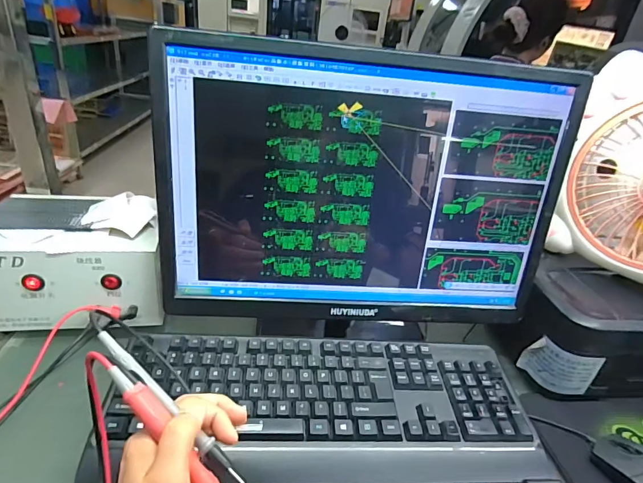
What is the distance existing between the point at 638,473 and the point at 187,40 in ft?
1.94

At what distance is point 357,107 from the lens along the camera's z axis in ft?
1.33

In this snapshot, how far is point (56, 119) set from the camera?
7.408 feet

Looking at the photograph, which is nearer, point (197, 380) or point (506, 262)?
point (197, 380)

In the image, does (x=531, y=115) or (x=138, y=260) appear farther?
(x=138, y=260)

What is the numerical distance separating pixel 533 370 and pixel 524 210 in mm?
203

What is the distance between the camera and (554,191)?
0.45m

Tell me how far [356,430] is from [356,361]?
0.266 ft

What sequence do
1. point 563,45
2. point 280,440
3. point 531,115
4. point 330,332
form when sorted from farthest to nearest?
point 563,45 > point 330,332 > point 531,115 > point 280,440

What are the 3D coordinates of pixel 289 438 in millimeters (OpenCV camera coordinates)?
(-30, 188, 378)

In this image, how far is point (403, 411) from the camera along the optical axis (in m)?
0.41

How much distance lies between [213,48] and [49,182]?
1.106ft

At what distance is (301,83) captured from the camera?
39.1 cm

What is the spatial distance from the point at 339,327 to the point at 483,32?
7.011ft

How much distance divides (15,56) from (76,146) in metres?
2.29

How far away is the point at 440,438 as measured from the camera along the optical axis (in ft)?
1.30

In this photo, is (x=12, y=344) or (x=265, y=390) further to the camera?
(x=12, y=344)

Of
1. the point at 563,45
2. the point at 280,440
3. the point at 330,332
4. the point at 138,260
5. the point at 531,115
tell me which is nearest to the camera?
the point at 280,440

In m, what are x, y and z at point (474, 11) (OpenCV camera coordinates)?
(0.812, -1.223, 2.138)

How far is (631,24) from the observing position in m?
2.18

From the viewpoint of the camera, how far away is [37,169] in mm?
535

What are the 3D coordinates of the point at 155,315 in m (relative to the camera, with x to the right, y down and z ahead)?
(-0.212, 0.094, 0.508)

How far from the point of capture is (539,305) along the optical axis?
19.22 inches
